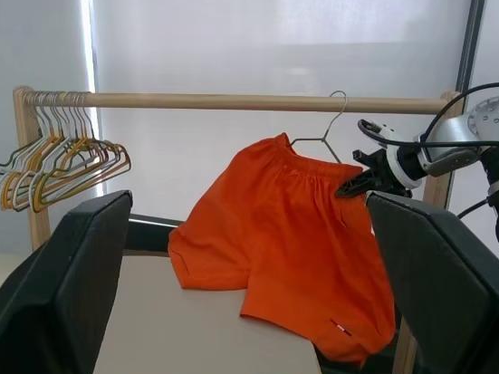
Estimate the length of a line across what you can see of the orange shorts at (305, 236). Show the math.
Real size ≈ 28.4 cm
Opposite edges: (265, 320), (340, 164)
Size in pixels = sqrt((340 - 265)^2 + (320 - 164)^2) = 173 px
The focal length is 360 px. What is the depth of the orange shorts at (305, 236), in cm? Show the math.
Depth = focal length * real size / size in pixels = 360 * 28.4 / 173 = 59.1 cm
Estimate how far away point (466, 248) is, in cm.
6.8
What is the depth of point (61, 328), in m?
0.06
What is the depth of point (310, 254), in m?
0.61
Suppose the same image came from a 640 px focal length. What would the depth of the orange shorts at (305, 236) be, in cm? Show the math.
Depth = focal length * real size / size in pixels = 640 * 28.4 / 173 = 105.1 cm
